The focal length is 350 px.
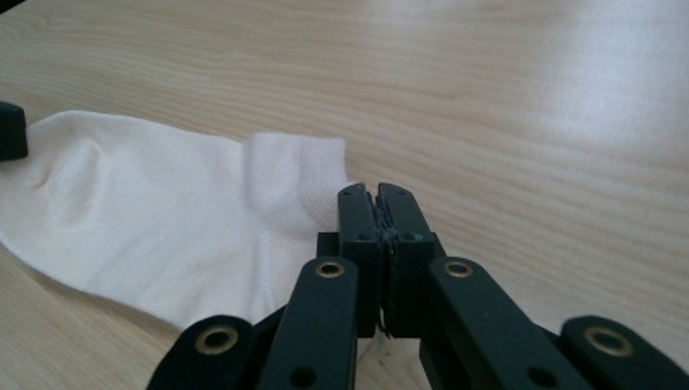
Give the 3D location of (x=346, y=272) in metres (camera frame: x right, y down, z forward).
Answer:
(0.001, 0.015, 0.070)

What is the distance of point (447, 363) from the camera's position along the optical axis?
0.213 feet

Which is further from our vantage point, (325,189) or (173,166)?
(173,166)

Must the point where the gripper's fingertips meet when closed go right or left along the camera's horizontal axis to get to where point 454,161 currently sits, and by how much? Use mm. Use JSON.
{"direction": "right", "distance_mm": 41}

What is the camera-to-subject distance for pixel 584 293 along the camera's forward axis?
0.118 m

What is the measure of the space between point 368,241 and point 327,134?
0.114 meters

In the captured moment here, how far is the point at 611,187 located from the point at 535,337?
11.9 centimetres

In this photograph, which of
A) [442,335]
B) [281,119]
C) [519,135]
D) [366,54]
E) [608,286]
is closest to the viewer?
[442,335]

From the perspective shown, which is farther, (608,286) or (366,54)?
(366,54)

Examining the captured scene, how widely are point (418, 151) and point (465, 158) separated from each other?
0.070ft

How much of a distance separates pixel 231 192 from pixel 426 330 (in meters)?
0.107

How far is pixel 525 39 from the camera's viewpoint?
20.4 centimetres

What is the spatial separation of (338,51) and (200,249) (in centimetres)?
15.4

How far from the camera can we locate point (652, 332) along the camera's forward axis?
0.108 m

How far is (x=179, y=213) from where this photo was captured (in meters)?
0.154

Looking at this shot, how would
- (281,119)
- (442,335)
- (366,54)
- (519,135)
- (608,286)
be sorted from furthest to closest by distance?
(366,54) > (281,119) > (519,135) > (608,286) > (442,335)

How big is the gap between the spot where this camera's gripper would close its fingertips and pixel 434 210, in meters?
0.044

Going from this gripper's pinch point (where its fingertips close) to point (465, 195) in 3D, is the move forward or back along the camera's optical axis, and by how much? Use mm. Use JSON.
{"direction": "forward", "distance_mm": 35}

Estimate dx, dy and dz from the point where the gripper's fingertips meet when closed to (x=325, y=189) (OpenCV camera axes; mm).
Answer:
(-15, -8, 11)

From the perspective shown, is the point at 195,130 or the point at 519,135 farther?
the point at 195,130

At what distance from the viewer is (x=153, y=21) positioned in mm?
295

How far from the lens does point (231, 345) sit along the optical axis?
2.17 inches

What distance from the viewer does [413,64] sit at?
206 mm

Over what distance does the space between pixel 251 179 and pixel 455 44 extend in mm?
148

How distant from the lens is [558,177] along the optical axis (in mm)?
146

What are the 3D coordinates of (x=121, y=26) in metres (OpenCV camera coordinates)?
(-0.190, -0.143, 0.300)

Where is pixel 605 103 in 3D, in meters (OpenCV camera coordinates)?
(0.124, -0.043, 0.166)
